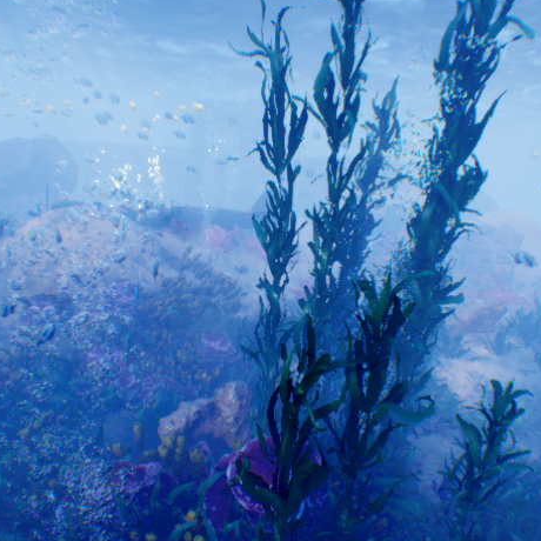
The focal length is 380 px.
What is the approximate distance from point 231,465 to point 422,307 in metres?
3.99

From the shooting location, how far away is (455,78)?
5249mm

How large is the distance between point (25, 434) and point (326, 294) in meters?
6.44

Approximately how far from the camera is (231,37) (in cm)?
2364

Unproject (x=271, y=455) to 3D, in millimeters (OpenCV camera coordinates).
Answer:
(6, 2652, 5246)

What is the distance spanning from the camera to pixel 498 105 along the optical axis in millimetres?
37579

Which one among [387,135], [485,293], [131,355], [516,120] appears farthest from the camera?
[516,120]

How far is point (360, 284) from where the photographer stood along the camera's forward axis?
378 centimetres

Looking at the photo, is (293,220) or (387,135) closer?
(293,220)

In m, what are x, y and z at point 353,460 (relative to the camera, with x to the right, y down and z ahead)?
(0.90, 2.07, 4.00)

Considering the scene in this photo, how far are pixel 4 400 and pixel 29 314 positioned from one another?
2.63 m

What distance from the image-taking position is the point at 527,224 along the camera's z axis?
23241 mm

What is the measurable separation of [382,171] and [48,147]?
26.6m

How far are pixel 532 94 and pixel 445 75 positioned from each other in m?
34.6

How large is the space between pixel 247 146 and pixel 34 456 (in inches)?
1346

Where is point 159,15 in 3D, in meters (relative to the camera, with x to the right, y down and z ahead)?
(-6.03, -13.72, 21.05)

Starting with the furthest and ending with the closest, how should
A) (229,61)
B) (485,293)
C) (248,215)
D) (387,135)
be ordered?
1. (229,61)
2. (248,215)
3. (485,293)
4. (387,135)

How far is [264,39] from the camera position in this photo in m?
23.5

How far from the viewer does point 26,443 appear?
7.20m

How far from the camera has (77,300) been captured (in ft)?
36.6

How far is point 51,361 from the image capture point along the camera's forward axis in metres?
8.70

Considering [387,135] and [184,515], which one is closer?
[184,515]

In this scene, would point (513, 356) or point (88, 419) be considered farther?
point (513, 356)
